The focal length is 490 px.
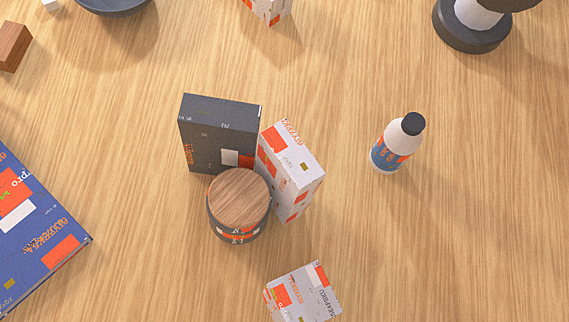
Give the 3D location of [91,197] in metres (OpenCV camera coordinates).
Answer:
(-0.282, 0.053, 0.715)

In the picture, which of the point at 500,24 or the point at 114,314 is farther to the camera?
the point at 500,24

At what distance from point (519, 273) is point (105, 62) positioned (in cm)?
72.7

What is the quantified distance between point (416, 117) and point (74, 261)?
1.674 feet

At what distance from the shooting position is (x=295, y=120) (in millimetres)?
792

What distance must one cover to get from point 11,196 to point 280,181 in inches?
15.07

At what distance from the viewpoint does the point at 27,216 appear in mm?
676

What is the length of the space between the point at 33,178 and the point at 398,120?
0.52 m

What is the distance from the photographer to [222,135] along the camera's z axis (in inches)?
23.59

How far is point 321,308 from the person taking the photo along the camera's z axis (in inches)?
22.56

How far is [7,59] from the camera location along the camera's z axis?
0.74 meters

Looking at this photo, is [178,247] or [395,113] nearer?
[178,247]

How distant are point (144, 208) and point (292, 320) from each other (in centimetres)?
28.7

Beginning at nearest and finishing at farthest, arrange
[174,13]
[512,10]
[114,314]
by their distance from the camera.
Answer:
[114,314]
[512,10]
[174,13]

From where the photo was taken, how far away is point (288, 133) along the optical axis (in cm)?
58.4

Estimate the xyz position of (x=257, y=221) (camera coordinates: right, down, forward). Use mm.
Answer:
(-34, 77, 625)

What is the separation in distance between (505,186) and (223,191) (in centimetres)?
46.3

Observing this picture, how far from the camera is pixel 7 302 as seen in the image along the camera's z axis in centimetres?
63.5

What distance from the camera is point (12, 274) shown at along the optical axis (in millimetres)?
648

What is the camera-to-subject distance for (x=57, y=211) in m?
0.68

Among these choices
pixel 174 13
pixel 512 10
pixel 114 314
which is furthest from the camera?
pixel 174 13

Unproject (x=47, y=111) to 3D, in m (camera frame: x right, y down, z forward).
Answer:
(-0.365, -0.076, 0.755)
